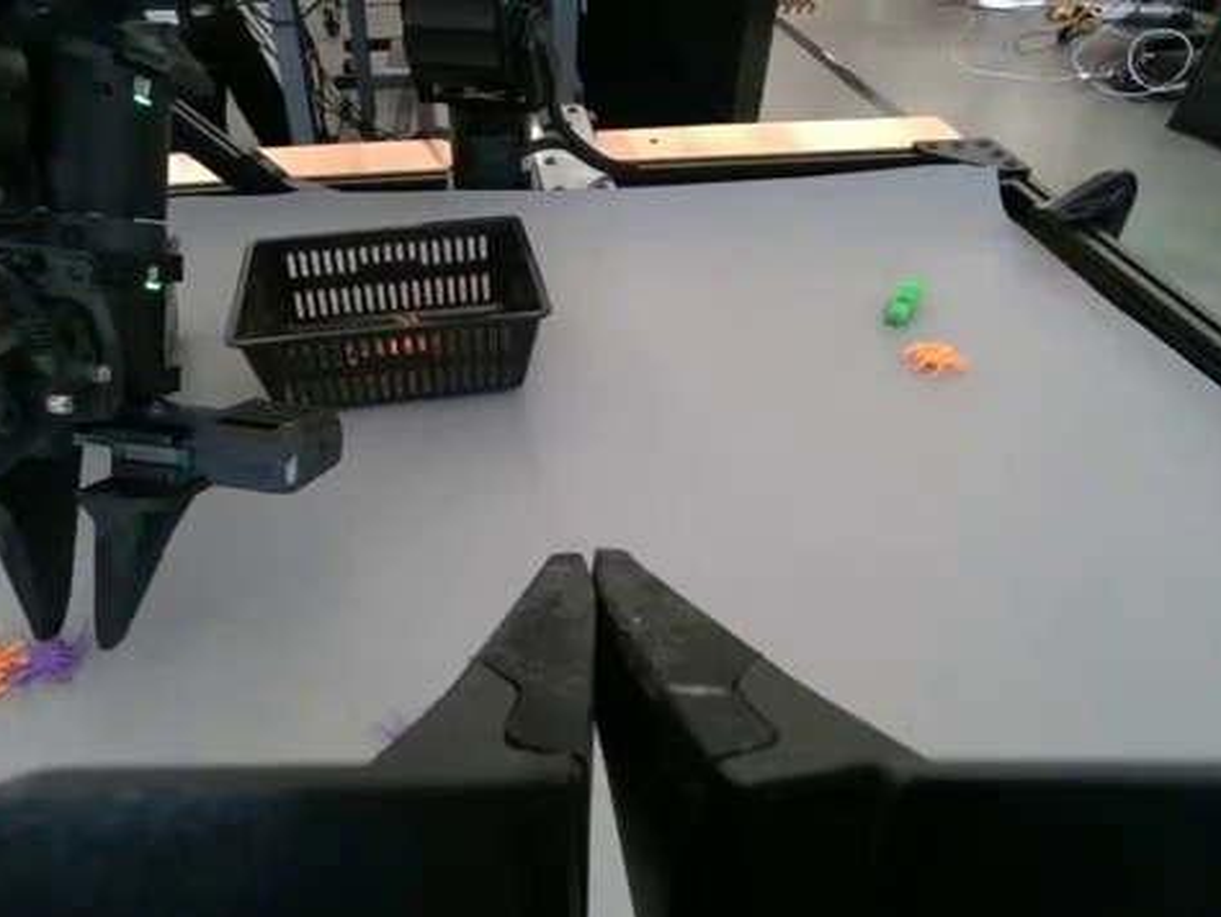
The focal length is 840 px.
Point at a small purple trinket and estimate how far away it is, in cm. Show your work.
Pixel: (55, 658)
Edge pixels: (18, 667), (87, 654)
Size in pixels = sqrt((87 - 18)^2 + (667 - 654)^2) = 70 px
Physical size ≈ 2.6 cm
Distance from the camera = focal length * physical size / size in pixels = 840 * 2.6 / 70 = 31.2 cm
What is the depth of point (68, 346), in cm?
24.4
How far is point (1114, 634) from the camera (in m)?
0.313
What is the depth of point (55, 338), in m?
0.242
